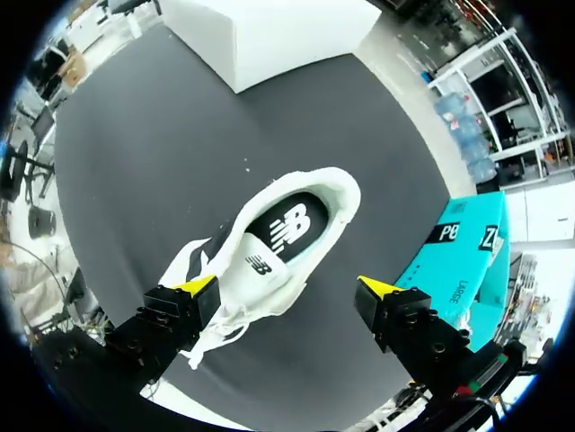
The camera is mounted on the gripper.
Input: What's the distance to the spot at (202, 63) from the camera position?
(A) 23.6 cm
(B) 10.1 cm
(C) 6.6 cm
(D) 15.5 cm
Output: (A)
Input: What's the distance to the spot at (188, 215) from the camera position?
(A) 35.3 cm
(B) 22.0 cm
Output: (B)
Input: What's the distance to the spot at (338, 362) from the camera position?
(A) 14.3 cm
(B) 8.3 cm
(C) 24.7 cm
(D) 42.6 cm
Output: (C)
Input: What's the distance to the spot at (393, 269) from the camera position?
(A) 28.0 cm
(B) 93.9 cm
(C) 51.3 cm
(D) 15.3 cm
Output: (A)
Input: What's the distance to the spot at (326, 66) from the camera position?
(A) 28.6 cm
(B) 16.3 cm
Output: (A)
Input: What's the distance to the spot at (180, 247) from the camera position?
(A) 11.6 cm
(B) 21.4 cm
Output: (B)
